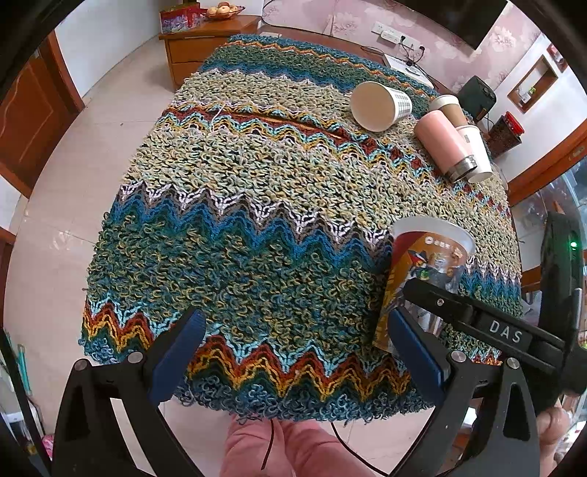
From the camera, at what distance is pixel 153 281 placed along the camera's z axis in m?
0.181

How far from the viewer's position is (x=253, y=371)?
17.3 centimetres

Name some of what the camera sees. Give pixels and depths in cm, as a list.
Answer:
- checked paper cup [379,106]: 23.8 cm
- worktop [256,228]: 21.4 cm
- white tumbler [475,152]: 25.5 cm
- pink flask [442,145]: 25.1 cm
- brown-sleeved cup [449,108]: 28.2 cm

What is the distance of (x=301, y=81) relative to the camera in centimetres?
29.9

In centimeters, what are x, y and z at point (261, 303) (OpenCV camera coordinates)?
(-2.9, 5.2, 19.3)

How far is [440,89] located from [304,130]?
63.48 inches

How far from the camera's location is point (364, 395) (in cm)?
17.7

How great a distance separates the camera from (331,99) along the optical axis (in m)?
0.290

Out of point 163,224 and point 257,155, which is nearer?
point 163,224

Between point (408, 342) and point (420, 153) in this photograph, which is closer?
point (408, 342)

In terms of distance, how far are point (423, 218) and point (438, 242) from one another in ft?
0.087

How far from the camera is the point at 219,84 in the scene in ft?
0.882

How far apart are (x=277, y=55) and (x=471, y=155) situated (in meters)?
0.380

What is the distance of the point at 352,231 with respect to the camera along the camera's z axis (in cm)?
22.9

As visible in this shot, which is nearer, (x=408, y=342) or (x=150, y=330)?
(x=408, y=342)

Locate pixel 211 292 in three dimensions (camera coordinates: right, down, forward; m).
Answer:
(-0.074, 0.042, 0.189)

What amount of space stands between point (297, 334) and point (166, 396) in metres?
0.140

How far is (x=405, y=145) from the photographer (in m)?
0.289
